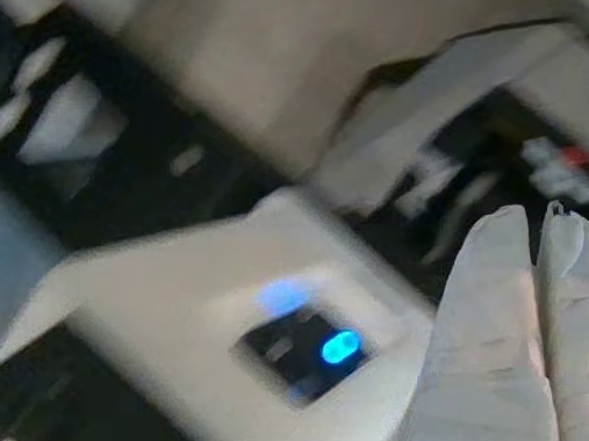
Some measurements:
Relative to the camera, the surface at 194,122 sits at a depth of 50.1 centimetres.
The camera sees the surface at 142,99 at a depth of 50.9 centimetres.
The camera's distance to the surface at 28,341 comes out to 27.7 centimetres.
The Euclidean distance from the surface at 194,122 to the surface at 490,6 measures 75.1 centimetres.
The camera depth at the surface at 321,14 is 125.8 centimetres.
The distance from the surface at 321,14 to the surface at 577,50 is 48.6 centimetres.
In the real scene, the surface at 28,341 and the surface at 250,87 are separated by 110.8 centimetres, point to point.
